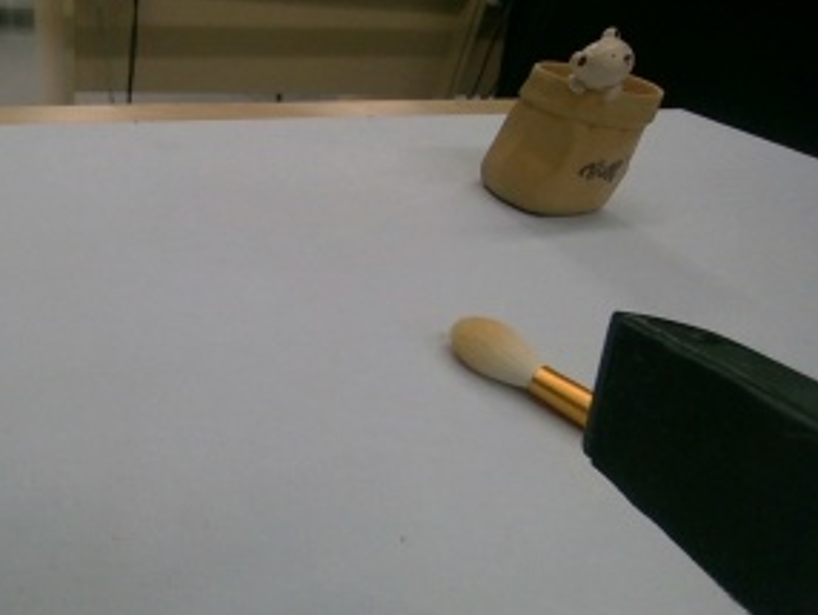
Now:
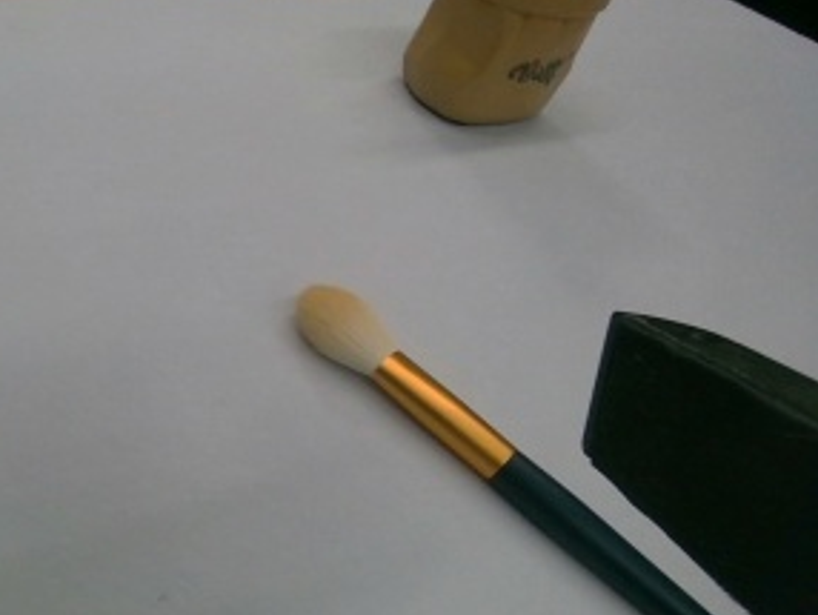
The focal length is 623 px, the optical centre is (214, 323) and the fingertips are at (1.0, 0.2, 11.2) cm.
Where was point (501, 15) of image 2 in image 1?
[570, 126]
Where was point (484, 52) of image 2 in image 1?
[558, 155]
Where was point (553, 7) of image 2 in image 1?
[612, 119]
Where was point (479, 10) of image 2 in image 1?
[550, 122]
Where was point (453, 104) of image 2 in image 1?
[532, 197]
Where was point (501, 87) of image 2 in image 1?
[574, 182]
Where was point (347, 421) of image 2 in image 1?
[513, 421]
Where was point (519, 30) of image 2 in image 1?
[585, 137]
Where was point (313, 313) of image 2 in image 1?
[470, 336]
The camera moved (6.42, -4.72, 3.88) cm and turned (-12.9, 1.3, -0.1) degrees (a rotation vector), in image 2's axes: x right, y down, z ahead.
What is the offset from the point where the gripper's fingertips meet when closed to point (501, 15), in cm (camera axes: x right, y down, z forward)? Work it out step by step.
Same point in image 1: (570, 126)
Lens distortion: small
With the camera's turn undone = (570, 126) rotated by (12.9, -1.3, 0.1) degrees = (588, -38)
Disparity in x = 588 - 501 = 87 px
Pixels from centre = 588 - 214 = 374 px
Depth = (focal length * move right - pixels from centre * move ahead) / disparity = (623 * 6.42 - 374 * 3.88) / 87 = (3999.66 - 1451.12) / 87 = 2548.54 / 87 = 29.3 cm
Right of the camera: about 13.7 cm
Down from the camera: about -14.6 cm
From the fingertips = (right, down, depth) - fingertips = (13.7, -14.6, 29.3) - (1.0, 0.2, 11.2) = (12.7, -14.8, 18.1) cm
Is that point where the fingertips would close? no
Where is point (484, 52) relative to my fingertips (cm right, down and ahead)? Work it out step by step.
Same point in image 1: (558, 155)
Lens distortion: small
With the camera's turn undone = (558, 155) rotated by (12.9, -1.3, 0.1) degrees = (571, -4)
Disparity in x = 571 - 484 = 87 px
Pixels from centre = 571 - 214 = 357 px
Depth = (focal length * move right - pixels from centre * move ahead) / disparity = (623 * 6.42 - 357 * 3.88) / 87 = (3999.66 - 1385.16) / 87 = 2614.5 / 87 = 30.1 cm
Right of the camera: about 13.1 cm
Down from the camera: about -13.2 cm
From the fingertips = (right, down, depth) - fingertips = (13.1, -13.2, 30.1) - (1.0, 0.2, 11.2) = (12.1, -13.4, 18.9) cm
Is that point where the fingertips would close? no
